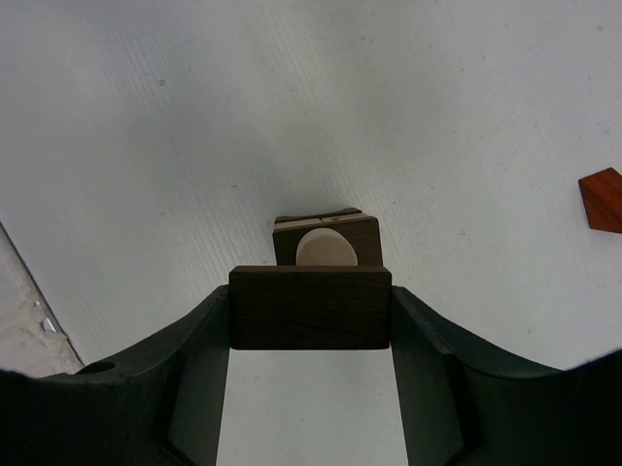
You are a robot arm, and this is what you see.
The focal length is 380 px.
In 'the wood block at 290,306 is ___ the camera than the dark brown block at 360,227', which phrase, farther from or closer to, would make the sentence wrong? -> Farther from.
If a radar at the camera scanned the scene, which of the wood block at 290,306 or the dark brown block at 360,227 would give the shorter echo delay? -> The wood block.
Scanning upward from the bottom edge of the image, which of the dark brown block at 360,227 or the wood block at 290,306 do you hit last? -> The dark brown block.
